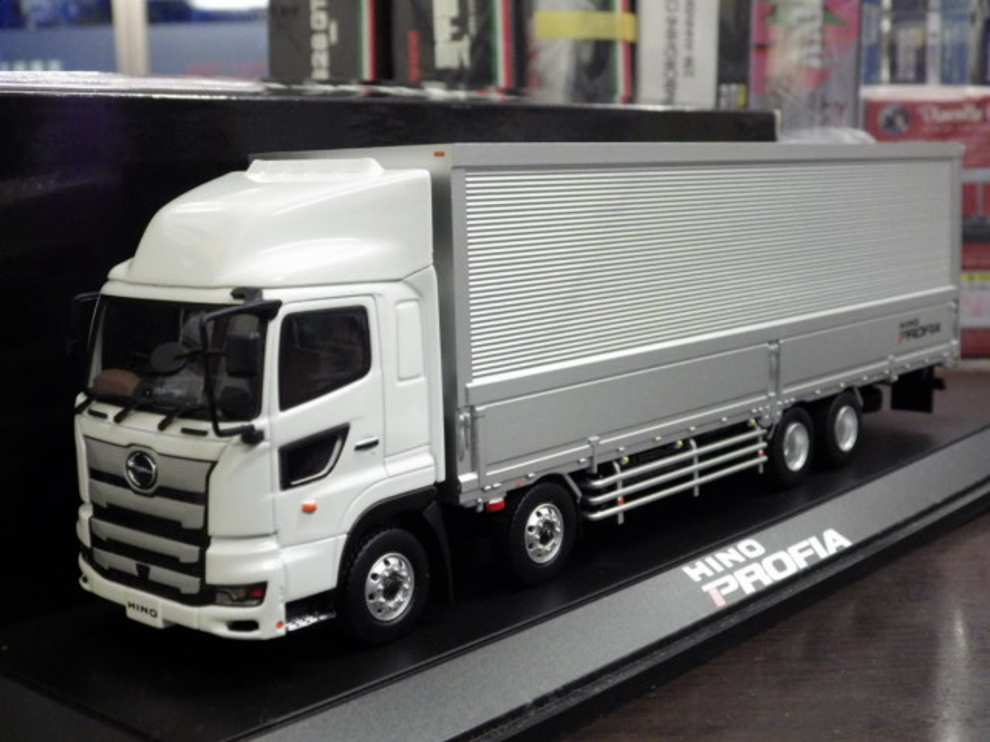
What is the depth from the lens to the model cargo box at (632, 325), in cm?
36.5
